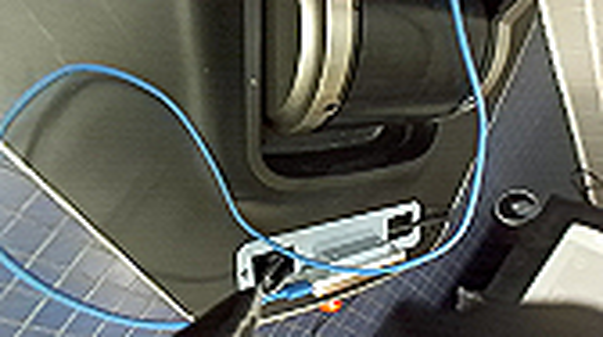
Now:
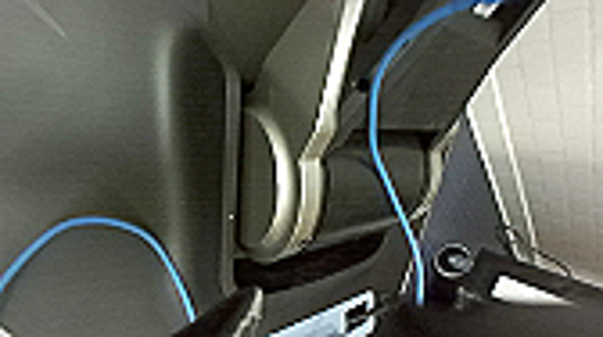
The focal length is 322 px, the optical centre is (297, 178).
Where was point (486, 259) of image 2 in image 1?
[556, 206]
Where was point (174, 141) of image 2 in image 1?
out of view
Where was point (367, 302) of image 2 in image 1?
[413, 213]
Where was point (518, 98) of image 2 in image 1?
out of view
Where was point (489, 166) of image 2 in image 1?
[570, 104]
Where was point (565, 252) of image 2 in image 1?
out of view
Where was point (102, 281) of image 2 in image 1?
[128, 146]
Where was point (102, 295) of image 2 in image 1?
[129, 160]
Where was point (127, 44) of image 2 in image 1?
out of view
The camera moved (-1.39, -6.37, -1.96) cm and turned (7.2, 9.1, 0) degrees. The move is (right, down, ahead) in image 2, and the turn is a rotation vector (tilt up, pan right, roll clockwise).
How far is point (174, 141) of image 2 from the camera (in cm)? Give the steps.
In image 1: out of view, so can't triangulate
Estimated depth ≈ 23.0 cm
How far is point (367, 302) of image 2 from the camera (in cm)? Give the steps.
In image 1: (413, 213)
Lens distortion: small
Corrected for the turn = (413, 213) rotated by (-7.2, -9.1, 0) degrees = (360, 252)
Parallax in y = 252 - 302 = -50 px
Pixels from centre = 252 - 178 = 74 px
Depth = (focal length · move down - pixels from centre · move ahead) / parallax = (322 · (-6.37) - 74 · (-1.96)) / (-50) = (-2051.14 - (-145.04)) / (-50) = -1906.1 / (-50) = 38.1 cm
